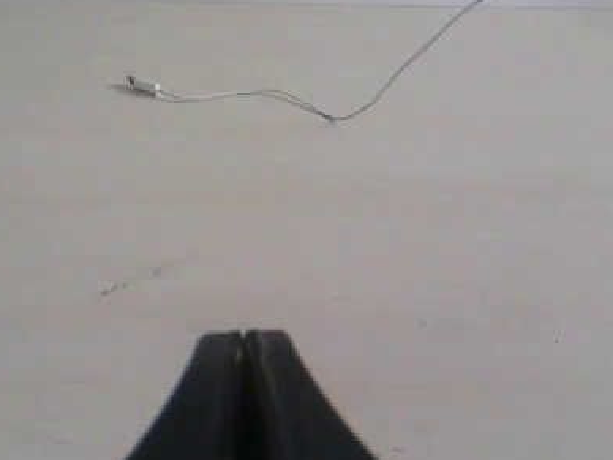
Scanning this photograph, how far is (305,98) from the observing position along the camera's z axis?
1.794 feet

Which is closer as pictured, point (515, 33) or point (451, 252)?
point (451, 252)

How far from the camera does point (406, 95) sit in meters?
0.56

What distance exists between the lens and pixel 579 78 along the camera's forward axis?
2.002 feet

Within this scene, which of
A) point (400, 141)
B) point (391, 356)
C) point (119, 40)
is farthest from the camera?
point (119, 40)

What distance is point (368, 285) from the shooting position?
400mm

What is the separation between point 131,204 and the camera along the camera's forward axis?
430mm

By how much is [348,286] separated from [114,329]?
11.8cm

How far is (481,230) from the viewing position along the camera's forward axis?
0.45m

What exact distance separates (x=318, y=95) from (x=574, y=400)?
0.28 m

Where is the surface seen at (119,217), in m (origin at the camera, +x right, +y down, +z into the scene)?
(-0.103, -0.007, 0.420)

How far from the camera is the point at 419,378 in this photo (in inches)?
14.00

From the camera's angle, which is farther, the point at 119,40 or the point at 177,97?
the point at 119,40

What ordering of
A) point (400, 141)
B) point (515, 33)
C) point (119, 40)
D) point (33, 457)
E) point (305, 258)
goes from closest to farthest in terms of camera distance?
point (33, 457) → point (305, 258) → point (400, 141) → point (119, 40) → point (515, 33)

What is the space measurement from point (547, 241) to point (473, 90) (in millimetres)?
172

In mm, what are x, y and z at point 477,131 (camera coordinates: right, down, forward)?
(114, -66, 531)

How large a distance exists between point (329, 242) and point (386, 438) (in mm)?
124

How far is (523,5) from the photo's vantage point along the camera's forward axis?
71.2 cm

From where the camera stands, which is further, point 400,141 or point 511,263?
point 400,141

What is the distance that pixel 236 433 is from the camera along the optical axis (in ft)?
0.29

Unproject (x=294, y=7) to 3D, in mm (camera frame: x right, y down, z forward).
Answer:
(-10, -196, 674)

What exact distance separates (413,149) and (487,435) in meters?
0.22

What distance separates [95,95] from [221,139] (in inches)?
3.98
